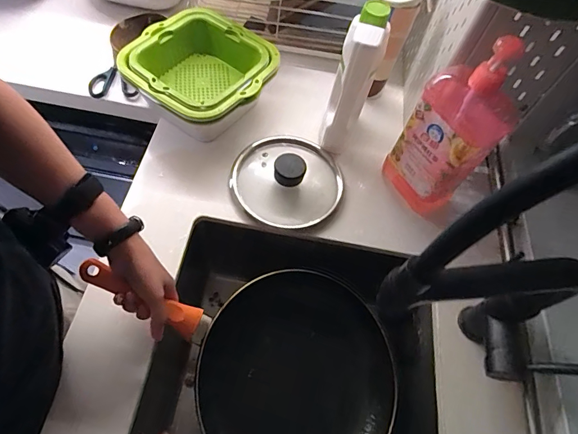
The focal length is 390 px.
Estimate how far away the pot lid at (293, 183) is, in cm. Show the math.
Edges: (228, 183), (343, 183)
Physical size ≈ 19.0 cm
Size in pixels = 343 − 228 = 115 px
Distance from the camera = focal length × physical size ÷ size in pixels = 390 × 19.0 ÷ 115 = 64.4 cm
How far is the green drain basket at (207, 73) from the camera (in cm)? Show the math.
Edges: (143, 31), (256, 99)
Physical size ≈ 23.4 cm
Size in pixels = √((256 − 143)² + (99 − 31)²) = 132 px
Distance from the camera = focal length × physical size ÷ size in pixels = 390 × 23.4 ÷ 132 = 69.1 cm
